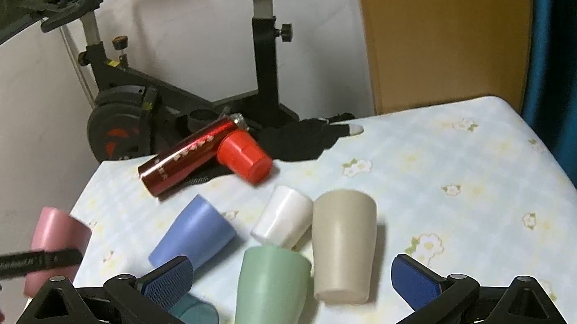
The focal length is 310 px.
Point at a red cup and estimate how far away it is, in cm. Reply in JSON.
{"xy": [245, 157], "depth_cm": 45.3}
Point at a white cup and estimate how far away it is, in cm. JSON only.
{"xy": [284, 217], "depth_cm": 34.7}
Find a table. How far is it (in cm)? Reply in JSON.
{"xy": [492, 194], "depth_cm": 35.5}
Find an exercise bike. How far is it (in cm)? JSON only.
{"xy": [174, 95], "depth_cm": 87.4}
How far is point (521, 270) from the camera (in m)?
0.272
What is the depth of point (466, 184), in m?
0.379
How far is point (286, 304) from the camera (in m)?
0.277
